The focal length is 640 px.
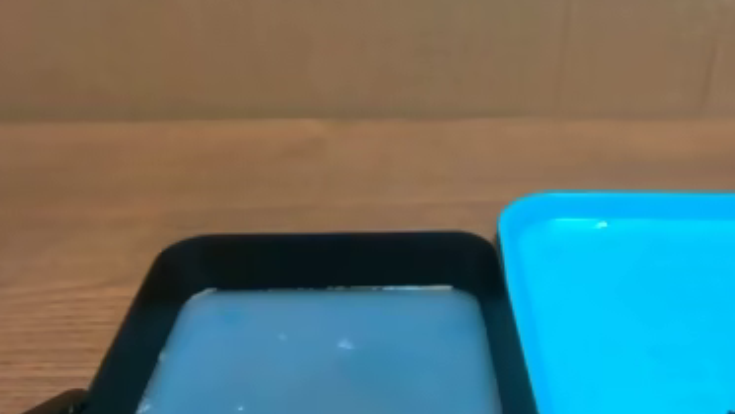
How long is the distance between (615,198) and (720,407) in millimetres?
177

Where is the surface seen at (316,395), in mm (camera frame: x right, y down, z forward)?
(-24, 90, 311)

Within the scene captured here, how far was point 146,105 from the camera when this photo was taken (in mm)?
633

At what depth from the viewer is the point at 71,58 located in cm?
61.2

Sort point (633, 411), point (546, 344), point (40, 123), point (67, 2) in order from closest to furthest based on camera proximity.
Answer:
point (633, 411)
point (546, 344)
point (67, 2)
point (40, 123)

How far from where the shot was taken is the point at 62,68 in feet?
2.026

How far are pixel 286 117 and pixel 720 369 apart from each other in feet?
1.451

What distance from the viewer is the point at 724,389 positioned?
30.4 cm

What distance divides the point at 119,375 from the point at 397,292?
15.2cm

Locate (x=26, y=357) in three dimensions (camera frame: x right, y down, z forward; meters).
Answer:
(-0.179, 0.079, 0.351)

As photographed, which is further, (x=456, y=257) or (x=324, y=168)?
(x=324, y=168)

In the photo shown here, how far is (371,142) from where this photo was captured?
568 mm

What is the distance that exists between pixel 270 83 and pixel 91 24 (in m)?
0.166

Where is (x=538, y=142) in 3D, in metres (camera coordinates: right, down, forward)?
(0.153, -0.057, 0.558)

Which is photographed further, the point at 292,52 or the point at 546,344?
the point at 292,52

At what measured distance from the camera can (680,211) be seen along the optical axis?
1.425 feet

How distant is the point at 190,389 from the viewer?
0.320m

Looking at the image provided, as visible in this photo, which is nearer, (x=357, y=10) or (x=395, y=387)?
(x=395, y=387)

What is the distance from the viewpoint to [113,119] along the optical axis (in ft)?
2.106

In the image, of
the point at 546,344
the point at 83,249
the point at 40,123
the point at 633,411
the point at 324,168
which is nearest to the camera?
the point at 633,411

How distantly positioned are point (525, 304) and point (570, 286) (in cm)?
4.1

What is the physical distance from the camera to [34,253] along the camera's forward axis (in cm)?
43.7

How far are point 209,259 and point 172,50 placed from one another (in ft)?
0.991
